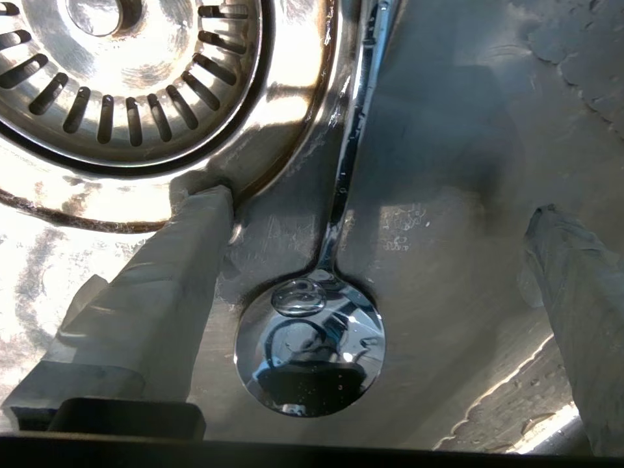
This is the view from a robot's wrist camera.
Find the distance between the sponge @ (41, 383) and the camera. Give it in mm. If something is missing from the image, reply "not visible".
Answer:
not visible
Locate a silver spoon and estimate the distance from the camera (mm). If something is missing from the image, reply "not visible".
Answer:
(311, 347), 152 millimeters
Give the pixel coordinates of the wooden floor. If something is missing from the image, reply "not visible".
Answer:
not visible
